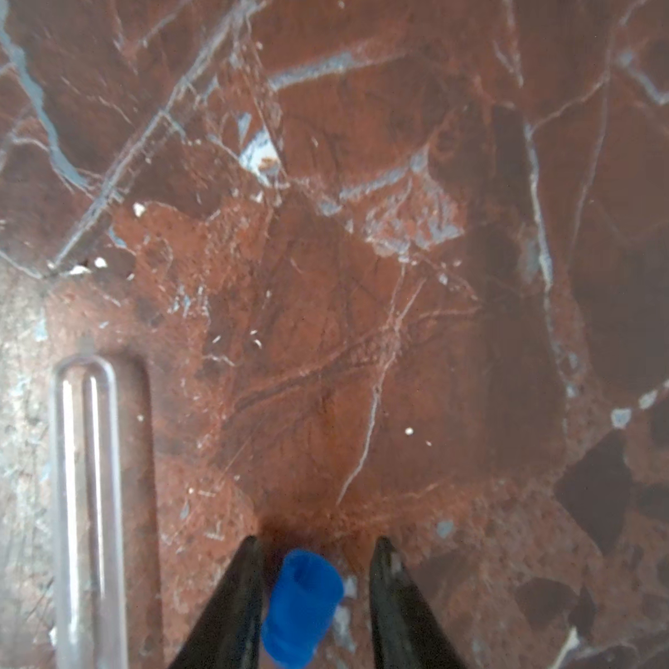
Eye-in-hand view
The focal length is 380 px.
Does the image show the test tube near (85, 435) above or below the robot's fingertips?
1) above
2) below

1)

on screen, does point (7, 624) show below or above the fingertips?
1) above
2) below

2)

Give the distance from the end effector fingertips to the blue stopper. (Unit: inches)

0.3 inches

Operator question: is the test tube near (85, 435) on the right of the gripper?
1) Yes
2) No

2)

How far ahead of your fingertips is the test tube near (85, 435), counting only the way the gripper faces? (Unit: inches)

0.3 inches

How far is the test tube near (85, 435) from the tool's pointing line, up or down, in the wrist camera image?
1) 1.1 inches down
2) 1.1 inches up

2)

